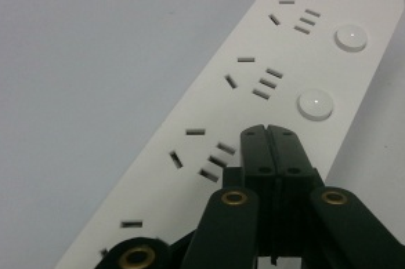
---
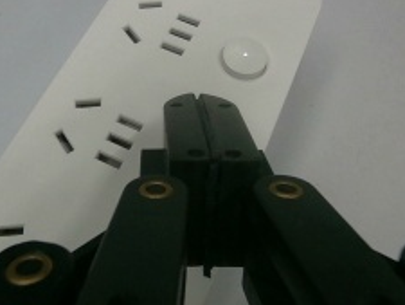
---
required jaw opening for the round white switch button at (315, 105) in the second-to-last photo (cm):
1.5
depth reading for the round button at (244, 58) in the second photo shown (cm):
12.5
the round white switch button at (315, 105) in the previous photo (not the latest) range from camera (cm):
12.6
